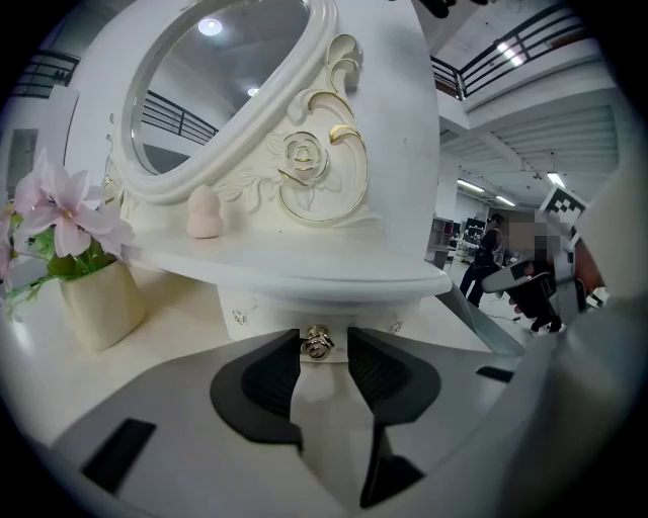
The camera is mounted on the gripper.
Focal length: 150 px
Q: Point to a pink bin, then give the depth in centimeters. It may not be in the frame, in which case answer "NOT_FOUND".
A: NOT_FOUND
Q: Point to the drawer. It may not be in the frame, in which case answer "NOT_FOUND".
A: <265, 316>
